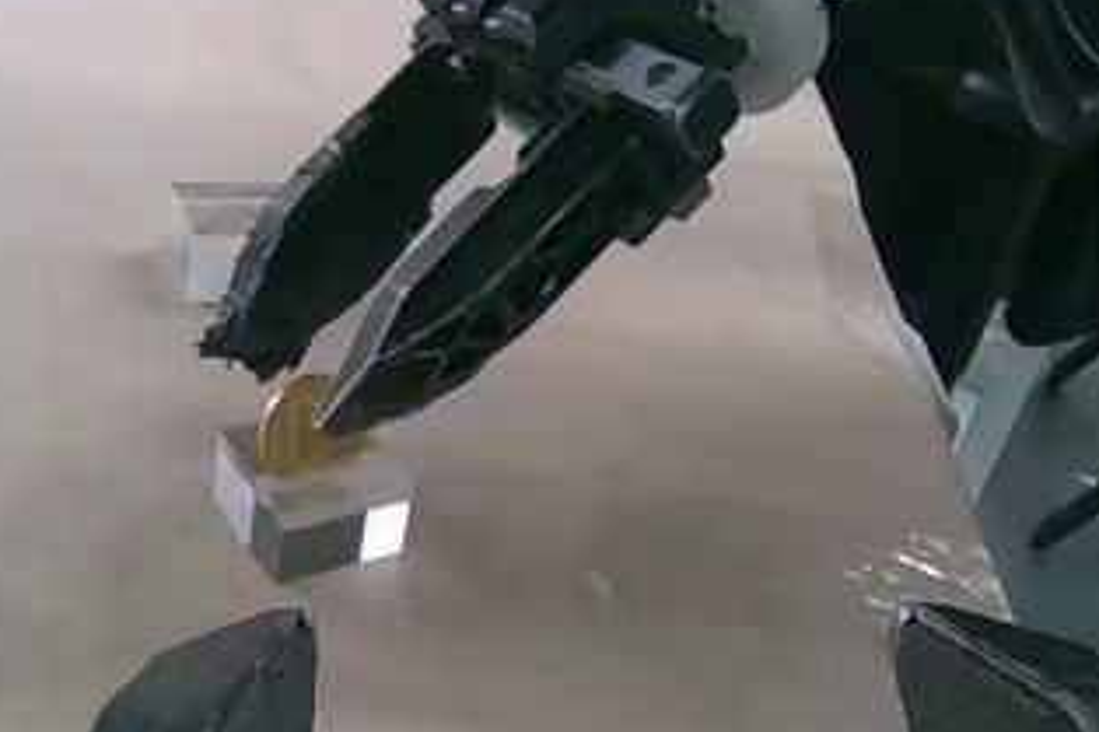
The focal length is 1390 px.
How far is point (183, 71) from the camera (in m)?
0.44
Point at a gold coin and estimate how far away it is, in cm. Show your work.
Location: (288, 439)
Edge pixels: (278, 393), (328, 469)
Size in pixels = √((328 − 278)² + (469 − 393)²) = 91 px
Physical size ≈ 1.7 cm
Depth = focal length × physical size ÷ size in pixels = 1390 × 1.7 ÷ 91 = 26.0 cm
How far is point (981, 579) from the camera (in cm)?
29.4
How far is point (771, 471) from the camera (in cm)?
31.1
